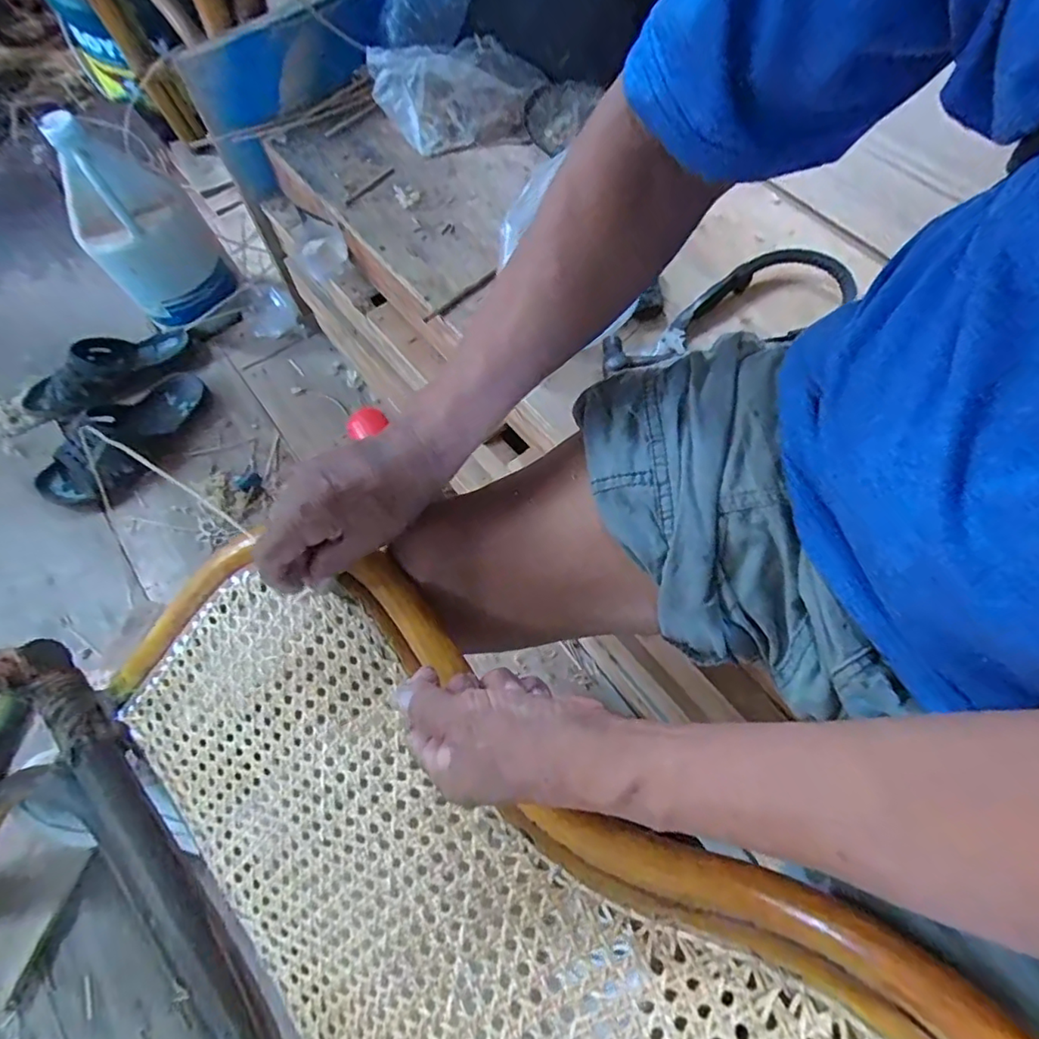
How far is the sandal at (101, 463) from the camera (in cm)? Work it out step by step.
Edge pixels: (182, 373), (63, 506)
Physical size ~ 24.1 cm
Apparent size = sqrt((182 - 63)**2 + (506 - 373)**2) = 178 px
Focal length ~ 580 px
Distance = focal length * physical size / apparent size = 580 * 24.1 / 178 = 78.5 cm
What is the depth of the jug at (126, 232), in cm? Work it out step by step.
Edge pixels: (38, 120), (218, 305)
Physical size ~ 34.5 cm
Apparent size = sqrt((218 - 38)**2 + (305 - 120)**2) = 258 px
Distance = focal length * physical size / apparent size = 580 * 34.5 / 258 = 77.6 cm
